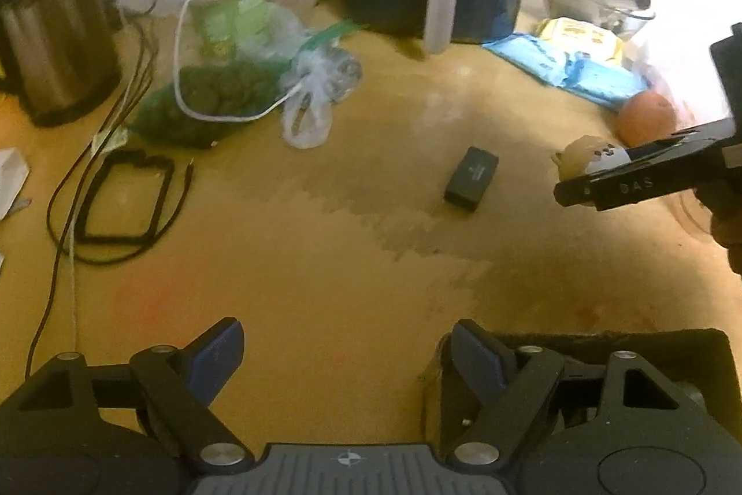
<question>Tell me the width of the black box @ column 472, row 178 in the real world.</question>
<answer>The black box @ column 472, row 178 is approximately 3.4 centimeters in width.</answer>
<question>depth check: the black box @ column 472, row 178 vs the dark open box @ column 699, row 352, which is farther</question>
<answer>Of the black box @ column 472, row 178 and the dark open box @ column 699, row 352, the one with the larger depth is the black box.</answer>
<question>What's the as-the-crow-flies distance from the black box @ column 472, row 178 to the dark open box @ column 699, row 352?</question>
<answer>The distance of the black box @ column 472, row 178 from the dark open box @ column 699, row 352 is about 25.5 centimeters.</answer>
